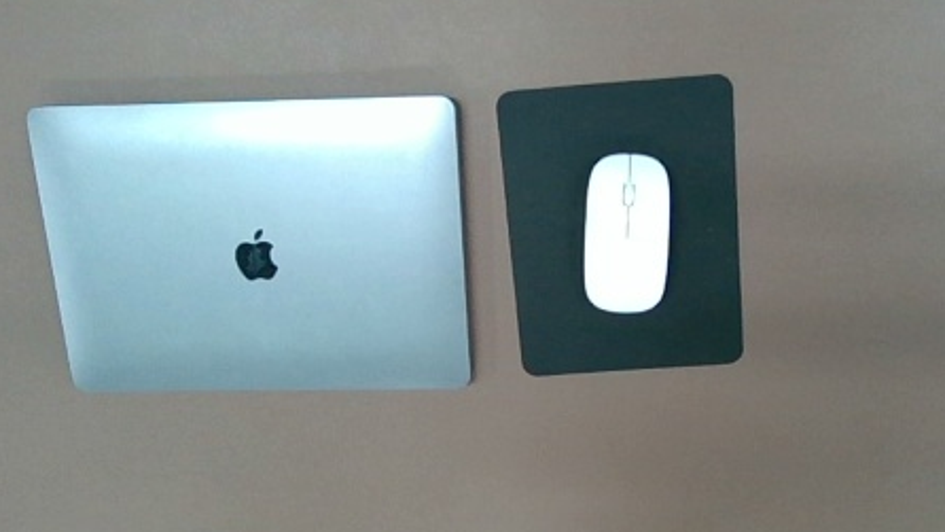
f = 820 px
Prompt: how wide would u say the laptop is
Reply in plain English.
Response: Roughly 0.210m.

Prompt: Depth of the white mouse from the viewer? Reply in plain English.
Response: Depth: 0.561m.

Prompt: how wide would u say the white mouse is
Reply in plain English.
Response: I'd put it at 0.057m.

